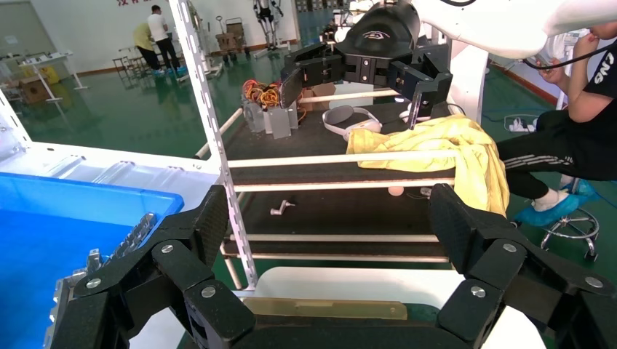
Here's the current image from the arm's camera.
The yellow cloth near (444, 145) sits 109 centimetres from the camera.
The picture puts the surface at (594, 151) at a depth of 114 centimetres.
The surface at (508, 107) sits deeper in the scene than the surface at (168, 246), by 326 centimetres.
